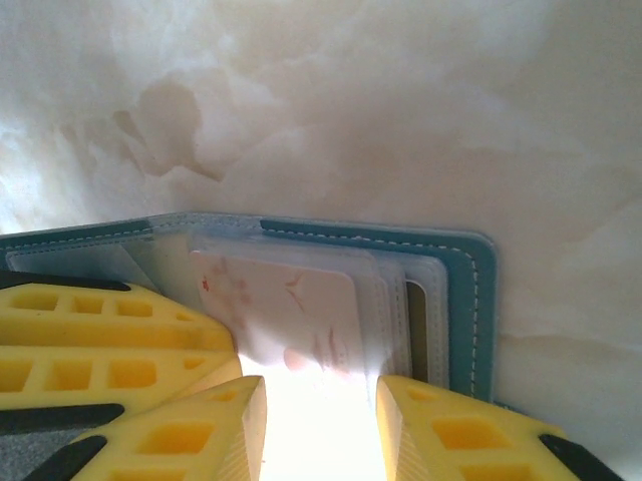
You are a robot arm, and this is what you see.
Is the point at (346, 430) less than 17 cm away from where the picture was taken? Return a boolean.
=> true
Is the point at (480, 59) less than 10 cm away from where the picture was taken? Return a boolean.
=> true
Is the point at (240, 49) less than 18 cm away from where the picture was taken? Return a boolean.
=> true
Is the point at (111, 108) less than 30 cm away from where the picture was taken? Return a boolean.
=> true
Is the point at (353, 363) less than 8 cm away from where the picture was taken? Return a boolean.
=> false
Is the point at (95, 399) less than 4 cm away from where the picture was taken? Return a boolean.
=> false
